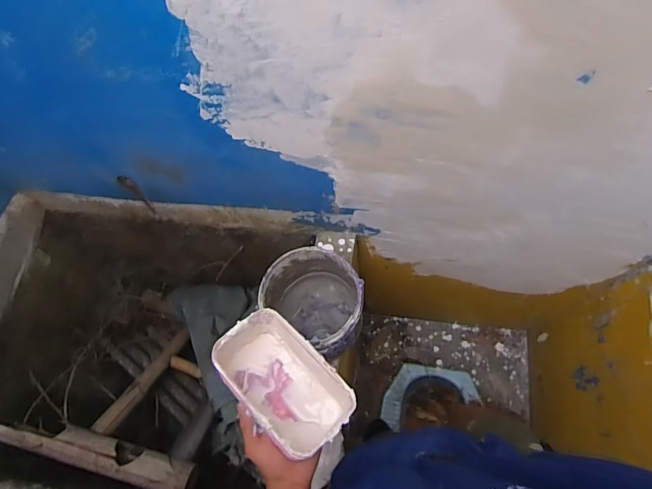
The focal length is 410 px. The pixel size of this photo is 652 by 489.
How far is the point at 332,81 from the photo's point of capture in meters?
0.540

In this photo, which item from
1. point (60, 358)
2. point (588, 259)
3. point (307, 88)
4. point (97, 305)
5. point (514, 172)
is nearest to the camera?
point (307, 88)

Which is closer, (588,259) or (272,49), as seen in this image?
(272,49)

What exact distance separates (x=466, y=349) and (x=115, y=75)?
1450mm

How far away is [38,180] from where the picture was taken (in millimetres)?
1011

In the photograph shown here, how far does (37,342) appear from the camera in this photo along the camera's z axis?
42.85 inches

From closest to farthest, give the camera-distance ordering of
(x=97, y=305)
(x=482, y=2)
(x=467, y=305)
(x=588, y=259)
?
(x=482, y=2)
(x=588, y=259)
(x=97, y=305)
(x=467, y=305)

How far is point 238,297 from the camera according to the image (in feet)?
4.264

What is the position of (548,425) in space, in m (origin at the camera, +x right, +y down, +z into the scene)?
(0.699, 0.567, 1.276)

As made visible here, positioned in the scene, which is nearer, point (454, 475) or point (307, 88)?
point (454, 475)

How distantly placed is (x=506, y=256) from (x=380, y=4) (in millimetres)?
723

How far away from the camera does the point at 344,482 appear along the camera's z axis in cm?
59.4

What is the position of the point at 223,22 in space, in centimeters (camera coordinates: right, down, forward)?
(-12.2, -26.4, 48.3)

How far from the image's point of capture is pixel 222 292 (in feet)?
4.448

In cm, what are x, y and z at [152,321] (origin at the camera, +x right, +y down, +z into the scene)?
(-66.0, 29.5, 154.9)

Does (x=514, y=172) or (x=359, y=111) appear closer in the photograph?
(x=359, y=111)

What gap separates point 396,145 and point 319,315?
417 mm

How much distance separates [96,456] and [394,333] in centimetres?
104.5

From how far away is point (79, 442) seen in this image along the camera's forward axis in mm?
948

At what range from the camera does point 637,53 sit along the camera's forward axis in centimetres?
44.1

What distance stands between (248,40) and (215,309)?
91.5 centimetres

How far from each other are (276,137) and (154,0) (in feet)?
0.841

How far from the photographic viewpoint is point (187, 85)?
1.934ft
